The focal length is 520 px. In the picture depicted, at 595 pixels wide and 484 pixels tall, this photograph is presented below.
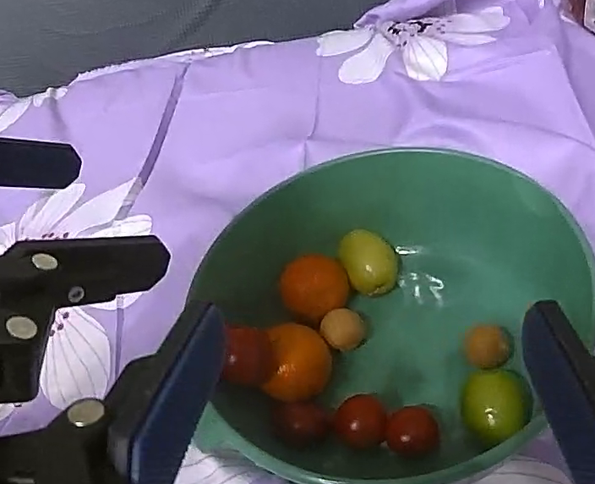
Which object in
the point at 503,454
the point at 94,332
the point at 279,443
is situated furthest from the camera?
the point at 94,332

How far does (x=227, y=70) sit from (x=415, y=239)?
0.357m

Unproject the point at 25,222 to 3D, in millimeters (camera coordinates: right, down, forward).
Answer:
(-251, -10, 432)

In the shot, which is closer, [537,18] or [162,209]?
[162,209]

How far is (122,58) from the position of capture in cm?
69.0

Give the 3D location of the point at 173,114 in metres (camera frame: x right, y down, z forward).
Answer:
(-0.136, -0.133, 0.539)

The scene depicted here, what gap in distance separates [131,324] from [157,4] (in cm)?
48.5

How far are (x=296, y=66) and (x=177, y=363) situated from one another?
0.504m

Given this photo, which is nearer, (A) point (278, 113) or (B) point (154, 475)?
(B) point (154, 475)

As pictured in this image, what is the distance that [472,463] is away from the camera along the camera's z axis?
0.169 metres

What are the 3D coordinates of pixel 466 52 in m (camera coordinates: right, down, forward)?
(0.166, -0.188, 0.473)

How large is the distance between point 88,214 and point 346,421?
0.936 feet

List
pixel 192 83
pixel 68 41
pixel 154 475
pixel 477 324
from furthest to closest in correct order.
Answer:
pixel 68 41, pixel 192 83, pixel 477 324, pixel 154 475

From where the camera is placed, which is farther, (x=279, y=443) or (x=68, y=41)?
(x=68, y=41)

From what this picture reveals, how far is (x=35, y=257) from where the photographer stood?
0.398 ft

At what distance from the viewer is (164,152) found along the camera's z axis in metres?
0.493

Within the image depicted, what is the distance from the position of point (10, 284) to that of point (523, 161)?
0.346m

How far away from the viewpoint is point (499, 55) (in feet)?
1.487

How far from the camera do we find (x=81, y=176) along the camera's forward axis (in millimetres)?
487

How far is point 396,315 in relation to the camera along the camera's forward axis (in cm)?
31.3

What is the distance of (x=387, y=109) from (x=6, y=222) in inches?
15.48

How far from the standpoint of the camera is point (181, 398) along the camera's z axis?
96 millimetres

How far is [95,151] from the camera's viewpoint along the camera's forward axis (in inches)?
20.59
